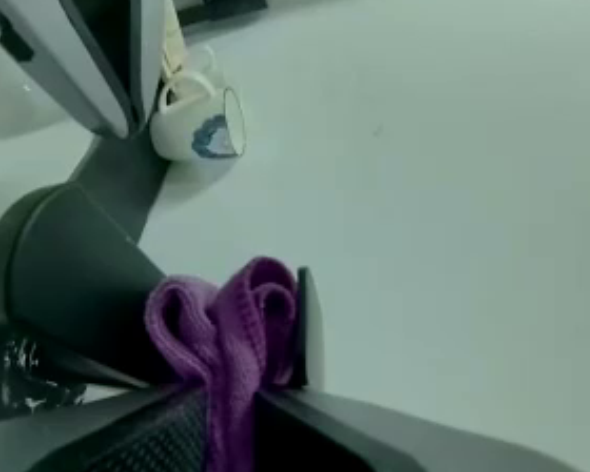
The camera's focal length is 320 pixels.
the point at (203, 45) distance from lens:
624 millimetres
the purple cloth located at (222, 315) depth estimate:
109 millimetres
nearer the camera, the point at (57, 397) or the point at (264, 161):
The point at (57, 397)
